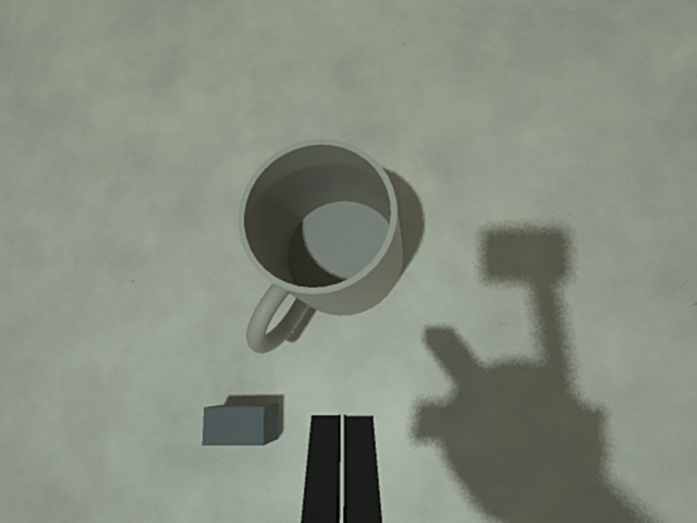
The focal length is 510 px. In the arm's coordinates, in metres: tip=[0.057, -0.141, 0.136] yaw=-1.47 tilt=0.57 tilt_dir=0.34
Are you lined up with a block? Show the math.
Block: pixel (241, 424)
Spot straight below the gripper: (388, 397)
Error right in the picture: about -0.081 m
Error up in the picture: about -0.015 m
Picture right, in the arm's axes = (cos(yaw), sin(yaw)) = (cos(-1.47), sin(-1.47)) = (0.101, -0.995)
Picture up, in the arm's axes = (-sin(yaw), cos(yaw)) = (0.995, 0.101)
Move = error right * picture right + error up * picture up = -0.081 * (0.101, -0.995) + (-0.015) * (0.995, 0.101) = (-0.023, 0.079) m
Target = tip + move = (0.057, -0.141) + (-0.023, 0.079) = (0.034, -0.062) m
Distance to move = sqrt((-0.023)^2 + 0.079^2) = 0.082 m
Lined up (within 0.02 m)? 0.082 >= 0.02, so no
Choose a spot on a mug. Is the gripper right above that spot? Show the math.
Mug: pixel (319, 234)
Spot straight below the gripper: (388, 397)
Error right in the picture: about -0.044 m
Error up in the picture: about 0.104 m
Picture right, in the arm's axes = (cos(yaw), sin(yaw)) = (cos(-1.47), sin(-1.47)) = (0.101, -0.995)
Picture up, in the arm's axes = (-sin(yaw), cos(yaw)) = (0.995, 0.101)
Move = error right * picture right + error up * picture up = -0.044 * (0.101, -0.995) + 0.104 * (0.995, 0.101) = (0.099, 0.054) m
Target = tip + move = (0.057, -0.141) + (0.099, 0.054) = (0.156, -0.087) m
Distance to move = sqrt(0.099^2 + 0.054^2) = 0.113 m
Lined up (within 0.02 m)? 0.113 >= 0.02, so no
